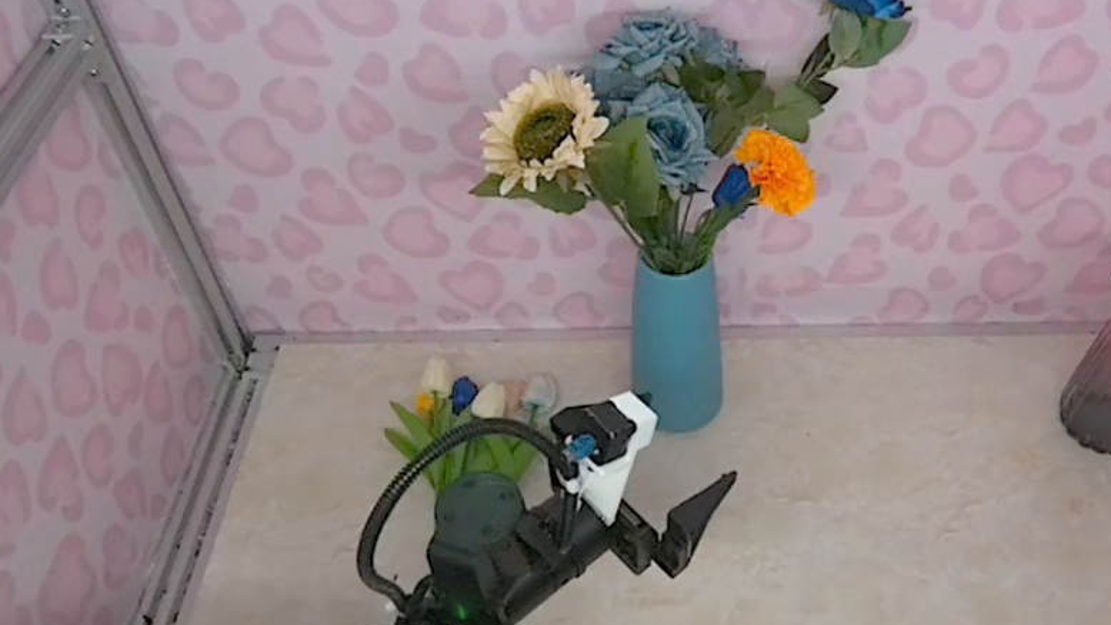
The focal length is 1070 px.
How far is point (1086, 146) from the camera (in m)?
1.08
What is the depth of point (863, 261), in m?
1.20
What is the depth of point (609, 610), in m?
1.01
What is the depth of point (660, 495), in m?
1.08
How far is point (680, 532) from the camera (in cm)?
74.8
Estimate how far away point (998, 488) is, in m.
1.10
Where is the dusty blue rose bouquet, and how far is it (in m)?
(686, 126), 0.888 m
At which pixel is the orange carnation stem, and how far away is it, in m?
(783, 179), 0.869 m
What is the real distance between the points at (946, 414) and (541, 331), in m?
0.47
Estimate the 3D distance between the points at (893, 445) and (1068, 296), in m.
0.30
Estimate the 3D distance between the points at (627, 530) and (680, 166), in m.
0.32
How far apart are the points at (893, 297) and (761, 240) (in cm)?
18.0
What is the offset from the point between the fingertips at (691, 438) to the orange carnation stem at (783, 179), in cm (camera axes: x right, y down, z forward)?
7.4, -21.1, 4.5
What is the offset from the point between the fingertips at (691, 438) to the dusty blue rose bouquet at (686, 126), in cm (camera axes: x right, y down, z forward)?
-0.5, -25.9, 6.5
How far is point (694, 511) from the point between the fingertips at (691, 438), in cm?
8.3
